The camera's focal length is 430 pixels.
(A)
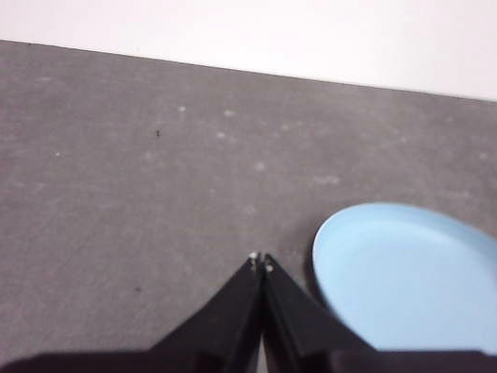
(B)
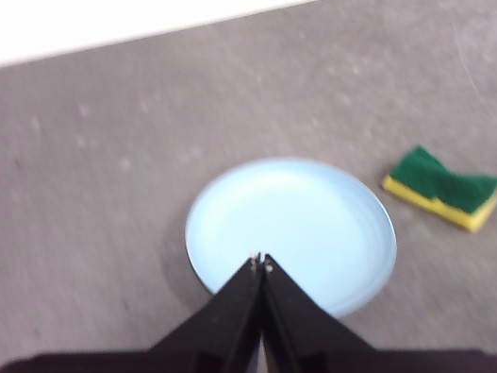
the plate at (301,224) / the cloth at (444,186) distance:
6.1 inches
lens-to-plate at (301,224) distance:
17.4 inches
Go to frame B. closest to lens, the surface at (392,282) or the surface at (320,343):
the surface at (320,343)
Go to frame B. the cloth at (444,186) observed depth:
17.5 inches
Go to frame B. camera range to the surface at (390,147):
21.0 inches
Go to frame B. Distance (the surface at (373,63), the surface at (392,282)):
16.1 inches
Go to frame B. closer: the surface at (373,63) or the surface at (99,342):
the surface at (99,342)
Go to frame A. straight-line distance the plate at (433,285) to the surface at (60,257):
11.6 inches
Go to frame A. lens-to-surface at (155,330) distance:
11.1 inches
